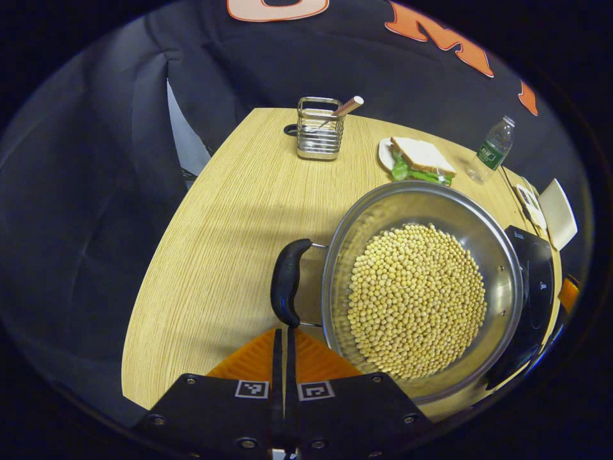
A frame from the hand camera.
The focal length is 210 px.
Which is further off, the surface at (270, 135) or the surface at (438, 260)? The surface at (270, 135).
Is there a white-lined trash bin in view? No.
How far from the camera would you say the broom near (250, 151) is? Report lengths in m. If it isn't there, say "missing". missing
